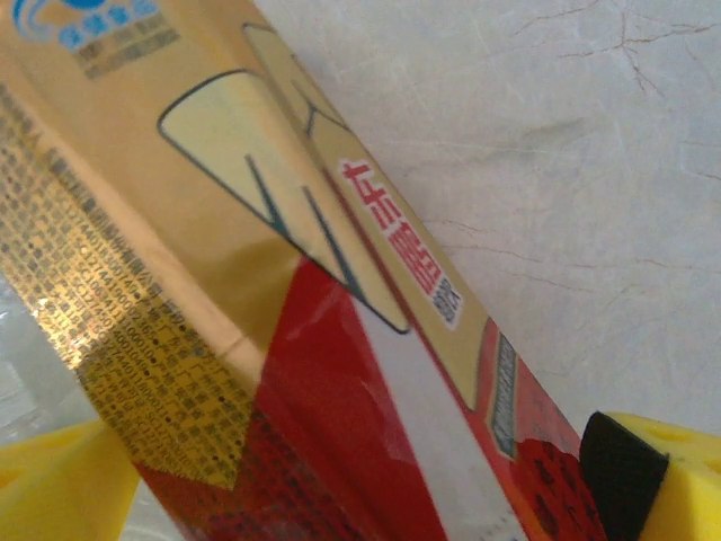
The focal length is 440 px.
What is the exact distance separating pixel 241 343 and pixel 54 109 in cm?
4.1

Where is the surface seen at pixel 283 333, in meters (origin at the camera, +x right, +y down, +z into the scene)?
(-0.011, 0.009, 0.065)

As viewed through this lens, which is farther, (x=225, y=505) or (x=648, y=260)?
(x=648, y=260)

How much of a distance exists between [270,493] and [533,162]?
10.4 centimetres

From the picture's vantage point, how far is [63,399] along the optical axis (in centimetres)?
13.4

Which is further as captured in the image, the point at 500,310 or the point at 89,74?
the point at 500,310

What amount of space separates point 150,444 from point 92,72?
0.182 feet

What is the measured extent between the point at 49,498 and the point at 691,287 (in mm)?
155

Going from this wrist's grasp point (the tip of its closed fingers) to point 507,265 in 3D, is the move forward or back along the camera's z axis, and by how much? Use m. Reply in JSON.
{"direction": "forward", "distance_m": 0.031}

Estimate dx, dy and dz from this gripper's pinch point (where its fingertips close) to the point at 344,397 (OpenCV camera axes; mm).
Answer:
(-3, -16, -26)

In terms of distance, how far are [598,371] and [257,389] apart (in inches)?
4.19

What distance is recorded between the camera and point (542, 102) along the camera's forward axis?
119 millimetres

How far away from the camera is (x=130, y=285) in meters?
0.062

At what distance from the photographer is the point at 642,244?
0.122 meters

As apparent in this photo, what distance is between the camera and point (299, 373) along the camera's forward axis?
0.213ft

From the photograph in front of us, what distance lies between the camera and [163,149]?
65 mm

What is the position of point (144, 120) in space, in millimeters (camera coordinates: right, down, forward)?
(-31, -22, 65)

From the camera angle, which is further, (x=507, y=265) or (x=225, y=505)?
(x=507, y=265)

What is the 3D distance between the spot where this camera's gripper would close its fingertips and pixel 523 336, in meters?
0.060

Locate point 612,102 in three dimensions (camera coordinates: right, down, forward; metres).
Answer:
(0.069, -0.046, 0.118)

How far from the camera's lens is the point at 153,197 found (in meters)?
0.063

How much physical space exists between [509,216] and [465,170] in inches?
0.70

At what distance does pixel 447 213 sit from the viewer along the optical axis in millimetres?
123

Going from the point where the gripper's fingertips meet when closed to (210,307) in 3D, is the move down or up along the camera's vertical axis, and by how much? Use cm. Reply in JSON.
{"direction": "up", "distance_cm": 3.0}

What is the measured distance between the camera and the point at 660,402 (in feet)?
0.418
